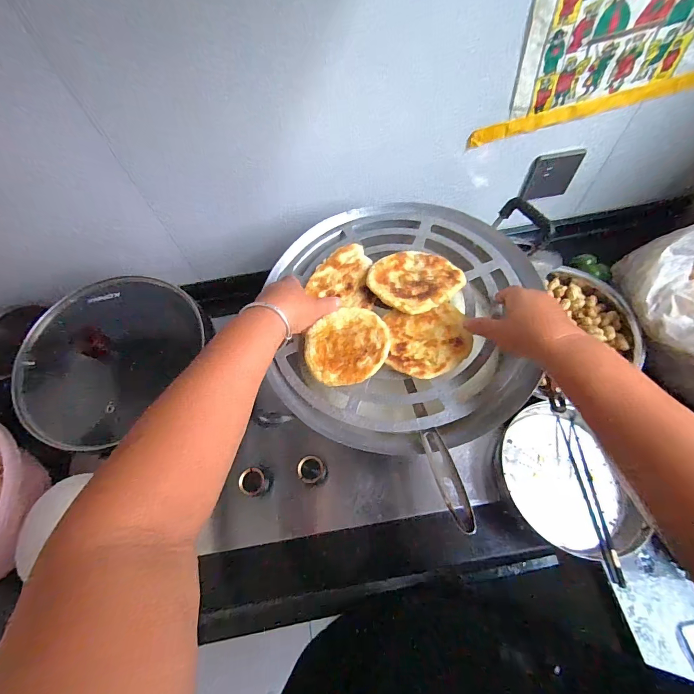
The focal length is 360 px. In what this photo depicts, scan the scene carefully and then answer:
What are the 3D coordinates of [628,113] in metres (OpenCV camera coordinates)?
(0.434, -0.360, 0.553)

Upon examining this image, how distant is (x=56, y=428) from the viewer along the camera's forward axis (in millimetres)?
500

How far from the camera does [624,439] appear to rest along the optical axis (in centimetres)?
29.1

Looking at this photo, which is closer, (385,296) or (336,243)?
(385,296)

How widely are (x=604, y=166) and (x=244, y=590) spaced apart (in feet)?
3.013

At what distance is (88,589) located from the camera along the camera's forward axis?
0.187 meters

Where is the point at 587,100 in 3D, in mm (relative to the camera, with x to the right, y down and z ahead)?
(349, -358, 521)

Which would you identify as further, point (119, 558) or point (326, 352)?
point (326, 352)

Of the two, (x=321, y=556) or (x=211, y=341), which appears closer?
(x=211, y=341)

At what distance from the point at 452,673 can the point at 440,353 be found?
43.3 cm

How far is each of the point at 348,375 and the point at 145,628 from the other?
28.7 centimetres

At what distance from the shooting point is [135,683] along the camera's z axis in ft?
0.544

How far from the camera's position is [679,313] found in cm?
51.3

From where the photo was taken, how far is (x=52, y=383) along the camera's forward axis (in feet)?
1.667

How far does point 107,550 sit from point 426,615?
19.80 inches

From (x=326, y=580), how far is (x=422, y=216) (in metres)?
0.586

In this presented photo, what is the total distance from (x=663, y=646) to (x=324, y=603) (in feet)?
1.450

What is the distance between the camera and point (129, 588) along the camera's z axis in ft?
0.636

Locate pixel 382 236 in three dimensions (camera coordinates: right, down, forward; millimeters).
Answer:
(54, -167, 545)

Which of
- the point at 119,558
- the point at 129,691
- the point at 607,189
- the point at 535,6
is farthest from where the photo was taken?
the point at 607,189

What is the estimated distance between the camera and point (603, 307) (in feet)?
1.968

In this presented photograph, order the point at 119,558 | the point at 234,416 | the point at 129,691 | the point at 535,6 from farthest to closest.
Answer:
the point at 535,6
the point at 234,416
the point at 119,558
the point at 129,691

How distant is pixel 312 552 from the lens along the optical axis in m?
0.591
